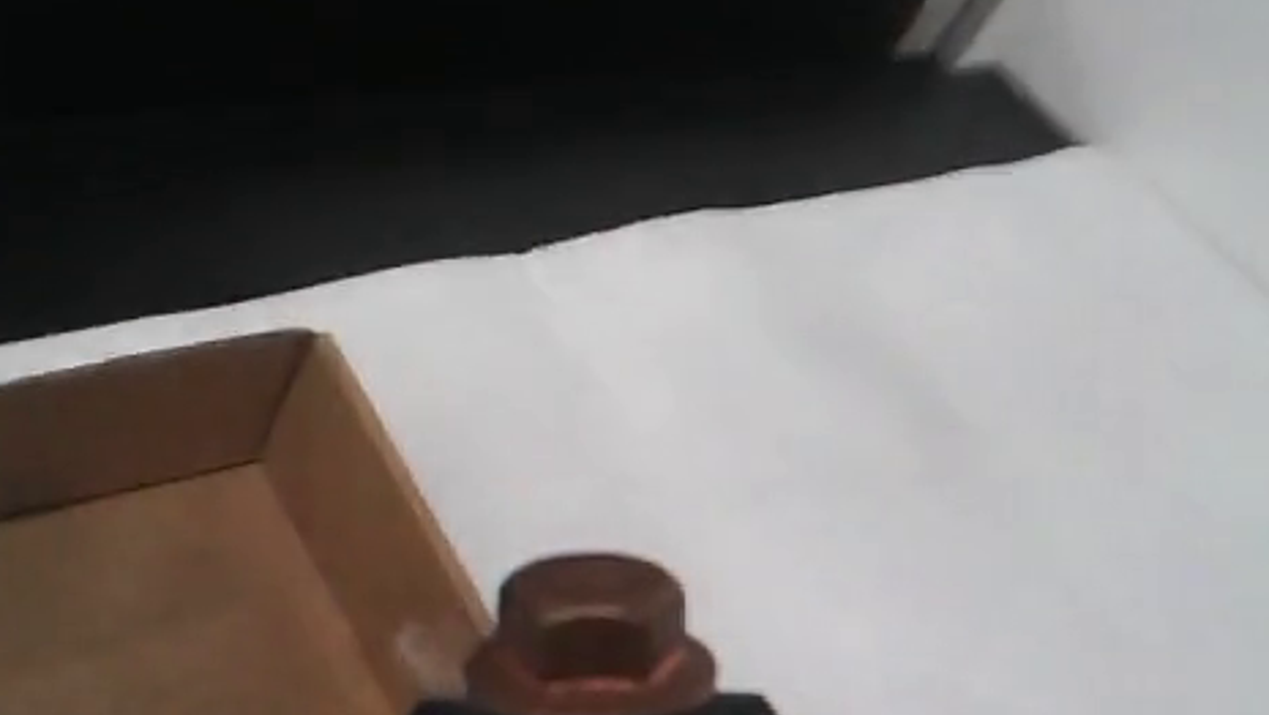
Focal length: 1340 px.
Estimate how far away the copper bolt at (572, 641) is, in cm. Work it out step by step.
Real size ≈ 1.7 cm
Edges: (484, 641), (697, 641)
Size in the image = 697 - 484 = 213 px
Distance = focal length × real size / size in the image = 1340 × 1.7 / 213 = 10.7 cm
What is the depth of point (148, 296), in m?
0.354
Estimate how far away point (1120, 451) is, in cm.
46.1
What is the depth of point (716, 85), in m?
0.525
